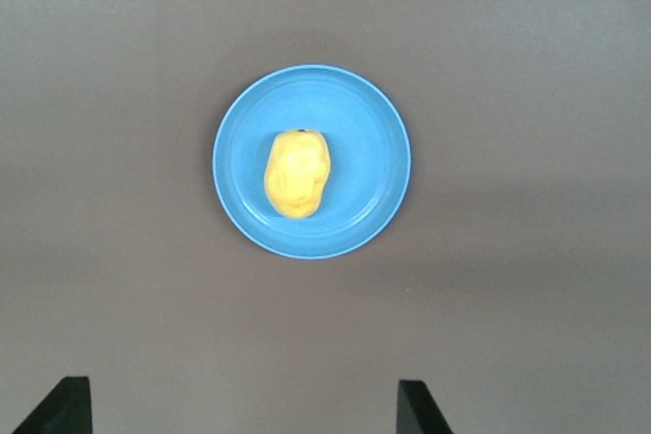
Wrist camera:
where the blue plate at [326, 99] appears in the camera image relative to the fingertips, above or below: Above
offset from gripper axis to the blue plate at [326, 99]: Right 0.058 meters, then up 0.120 meters
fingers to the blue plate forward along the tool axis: 0.378 meters
